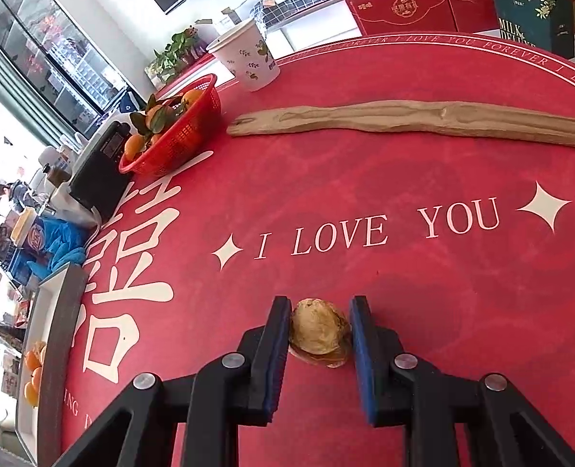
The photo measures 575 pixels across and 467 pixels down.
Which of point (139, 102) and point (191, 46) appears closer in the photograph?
point (191, 46)

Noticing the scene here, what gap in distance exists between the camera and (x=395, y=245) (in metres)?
0.137

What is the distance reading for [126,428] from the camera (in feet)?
0.187

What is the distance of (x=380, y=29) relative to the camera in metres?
0.997

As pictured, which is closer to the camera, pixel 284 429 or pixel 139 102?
pixel 284 429

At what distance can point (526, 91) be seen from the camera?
0.443 feet

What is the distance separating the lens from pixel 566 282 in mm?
80

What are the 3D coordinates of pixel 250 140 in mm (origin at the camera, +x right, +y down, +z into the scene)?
(-37, -89, 276)

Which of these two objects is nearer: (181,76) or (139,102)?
(181,76)

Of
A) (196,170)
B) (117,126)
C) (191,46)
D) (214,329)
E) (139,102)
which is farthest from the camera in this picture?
(139,102)

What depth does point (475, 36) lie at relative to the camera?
194mm

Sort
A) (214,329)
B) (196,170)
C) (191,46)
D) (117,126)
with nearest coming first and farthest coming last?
1. (214,329)
2. (196,170)
3. (117,126)
4. (191,46)

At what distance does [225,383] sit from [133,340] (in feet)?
0.622

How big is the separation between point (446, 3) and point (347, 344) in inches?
52.91

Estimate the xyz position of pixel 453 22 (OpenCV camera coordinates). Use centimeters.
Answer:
(66.5, -89.5, 85.9)

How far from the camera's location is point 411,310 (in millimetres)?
116

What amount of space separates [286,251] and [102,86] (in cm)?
246.1

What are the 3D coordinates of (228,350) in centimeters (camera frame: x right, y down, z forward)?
(-3.4, 6.6, 15.7)

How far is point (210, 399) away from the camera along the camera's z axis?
0.209 ft

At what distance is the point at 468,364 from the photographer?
91mm

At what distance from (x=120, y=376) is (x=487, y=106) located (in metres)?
0.336

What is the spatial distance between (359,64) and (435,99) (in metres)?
0.116

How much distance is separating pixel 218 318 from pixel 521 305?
162 mm
